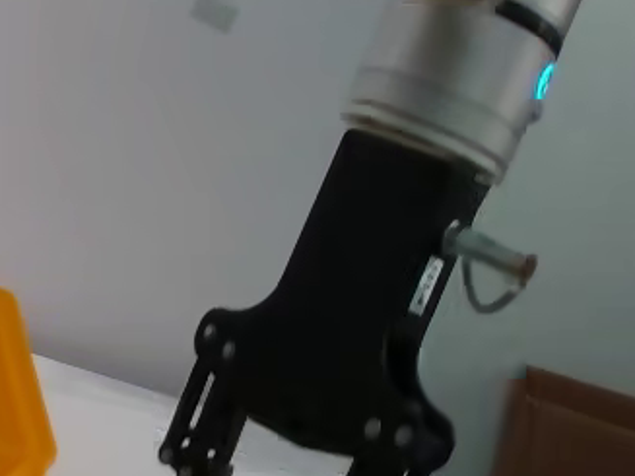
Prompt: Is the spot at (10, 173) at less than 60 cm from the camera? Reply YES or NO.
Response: NO.

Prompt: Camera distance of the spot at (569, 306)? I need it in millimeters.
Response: That's 2695 mm.

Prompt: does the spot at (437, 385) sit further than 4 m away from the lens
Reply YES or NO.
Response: NO.

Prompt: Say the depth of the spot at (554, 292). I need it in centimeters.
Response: Roughly 269.0 cm from the viewpoint.

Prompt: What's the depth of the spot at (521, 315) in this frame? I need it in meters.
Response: The depth is 2.709 m.

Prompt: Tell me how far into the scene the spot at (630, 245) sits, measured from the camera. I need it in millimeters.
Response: Looks like 2650 mm.

